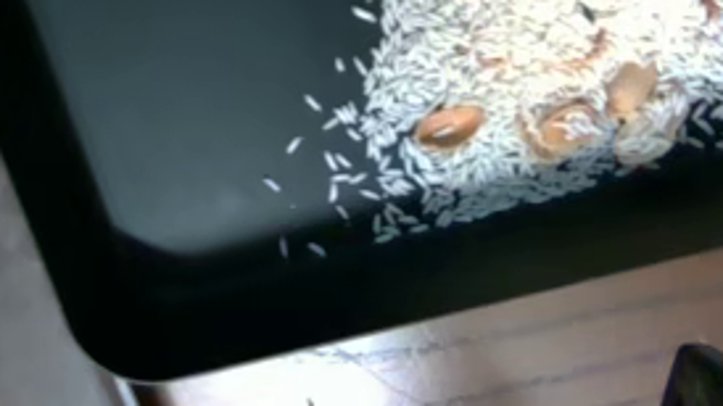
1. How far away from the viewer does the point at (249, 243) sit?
29.1 centimetres
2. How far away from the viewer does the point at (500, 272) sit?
27.5 centimetres
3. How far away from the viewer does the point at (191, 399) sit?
31.4 centimetres
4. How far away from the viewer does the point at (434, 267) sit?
28.4 centimetres
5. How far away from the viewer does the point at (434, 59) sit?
27.1 centimetres
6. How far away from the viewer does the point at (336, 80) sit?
27.3 centimetres
